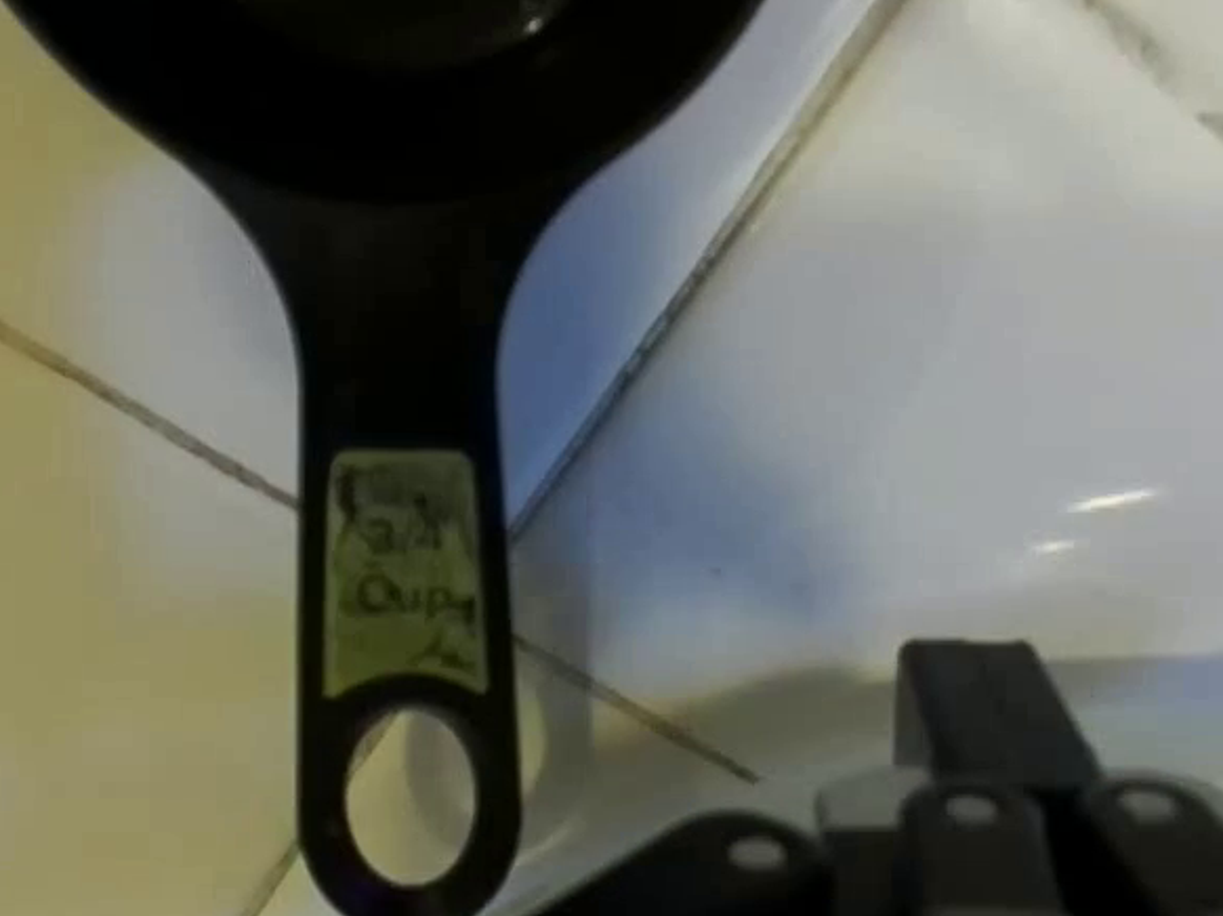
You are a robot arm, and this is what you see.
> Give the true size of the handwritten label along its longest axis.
around 0.9 inches
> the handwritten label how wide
around 0.6 inches
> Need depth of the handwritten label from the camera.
around 6.0 inches
